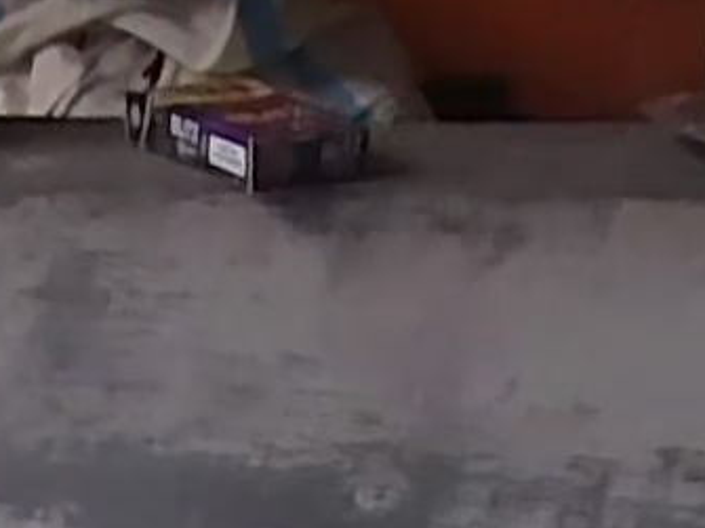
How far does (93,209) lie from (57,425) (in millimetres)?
91

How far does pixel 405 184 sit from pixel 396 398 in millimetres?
83

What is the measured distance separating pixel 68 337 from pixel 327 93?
45.39 inches

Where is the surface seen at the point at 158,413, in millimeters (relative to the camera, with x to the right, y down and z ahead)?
(-74, 57, 555)

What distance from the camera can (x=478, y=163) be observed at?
0.59m

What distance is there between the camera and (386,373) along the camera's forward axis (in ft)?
1.82

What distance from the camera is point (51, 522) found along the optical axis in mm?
571

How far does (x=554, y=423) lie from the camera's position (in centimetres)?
56.3

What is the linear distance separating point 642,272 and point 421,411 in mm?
97

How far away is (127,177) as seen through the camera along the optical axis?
540mm

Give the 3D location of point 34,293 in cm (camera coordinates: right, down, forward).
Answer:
(-11.9, 1.1, 54.1)

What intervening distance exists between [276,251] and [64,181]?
82 millimetres

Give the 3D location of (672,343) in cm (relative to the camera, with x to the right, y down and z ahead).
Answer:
(11.9, 3.0, 54.8)

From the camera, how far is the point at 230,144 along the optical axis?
52.8cm

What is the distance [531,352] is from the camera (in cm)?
54.9

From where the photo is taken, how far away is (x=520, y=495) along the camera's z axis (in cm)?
57.2

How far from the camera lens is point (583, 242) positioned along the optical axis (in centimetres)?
54.0

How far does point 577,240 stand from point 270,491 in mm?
153
